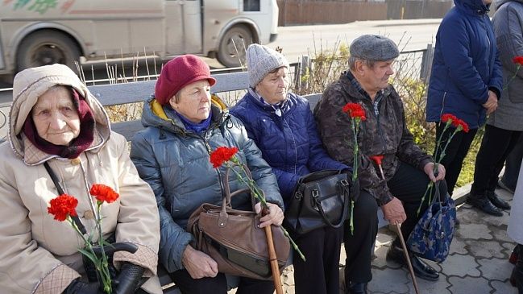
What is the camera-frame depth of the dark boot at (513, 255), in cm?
307.2
